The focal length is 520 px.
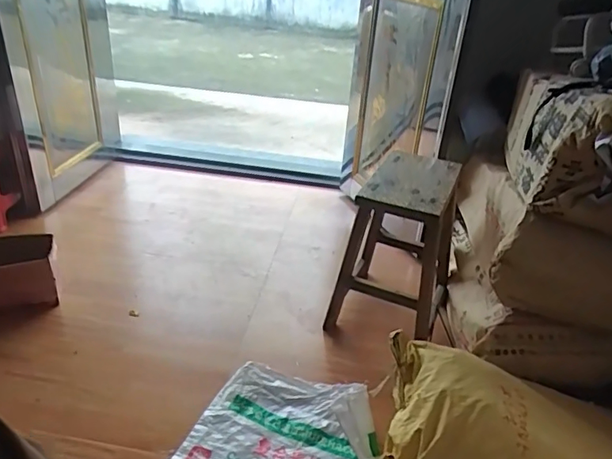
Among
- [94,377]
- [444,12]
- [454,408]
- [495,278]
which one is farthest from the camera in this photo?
[444,12]

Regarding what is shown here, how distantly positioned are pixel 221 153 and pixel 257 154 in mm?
198

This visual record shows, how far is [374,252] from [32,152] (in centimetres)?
178.0

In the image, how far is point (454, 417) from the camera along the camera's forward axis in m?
1.12

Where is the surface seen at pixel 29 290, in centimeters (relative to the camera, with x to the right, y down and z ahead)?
(-88.4, 19.4, 163.6)

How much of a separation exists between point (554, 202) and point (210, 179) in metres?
1.73

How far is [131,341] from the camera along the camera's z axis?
160.6 centimetres

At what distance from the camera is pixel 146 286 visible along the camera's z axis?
180.9 centimetres

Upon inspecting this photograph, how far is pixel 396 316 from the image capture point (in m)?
1.82

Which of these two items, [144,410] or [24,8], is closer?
[144,410]

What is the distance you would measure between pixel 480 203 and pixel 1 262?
1553 millimetres

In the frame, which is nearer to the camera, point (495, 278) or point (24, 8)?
point (495, 278)

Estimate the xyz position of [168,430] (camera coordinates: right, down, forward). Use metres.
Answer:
(-0.350, 0.510, 1.307)

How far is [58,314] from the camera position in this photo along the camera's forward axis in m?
1.68

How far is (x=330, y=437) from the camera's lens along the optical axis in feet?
4.37

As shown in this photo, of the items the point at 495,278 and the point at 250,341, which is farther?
the point at 250,341

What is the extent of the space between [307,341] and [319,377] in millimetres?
131

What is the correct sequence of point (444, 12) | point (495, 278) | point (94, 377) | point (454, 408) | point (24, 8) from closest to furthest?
point (454, 408)
point (495, 278)
point (94, 377)
point (444, 12)
point (24, 8)

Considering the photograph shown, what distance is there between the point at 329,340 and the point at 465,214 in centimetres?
64.1

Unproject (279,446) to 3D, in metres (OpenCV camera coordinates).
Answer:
(-0.068, 0.549, 1.305)

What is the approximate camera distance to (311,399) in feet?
4.68

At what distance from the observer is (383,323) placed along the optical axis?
5.991ft

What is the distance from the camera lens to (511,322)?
4.620ft
